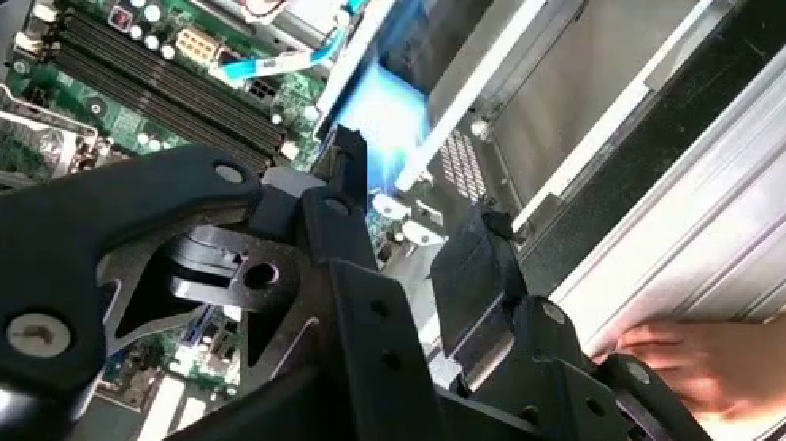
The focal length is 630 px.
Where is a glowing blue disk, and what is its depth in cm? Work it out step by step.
Position in the image: (380, 91)
Endpoints: (340, 108), (415, 151)
Span in pixels = √((415 - 340)² + (151 - 108)²) = 86 px
Physical span ≈ 2.9 cm
Distance from the camera = focal length · physical span / span in pixels = 630 · 2.9 / 86 = 21.2 cm
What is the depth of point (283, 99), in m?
0.352
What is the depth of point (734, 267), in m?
0.422
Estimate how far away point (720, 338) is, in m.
0.426
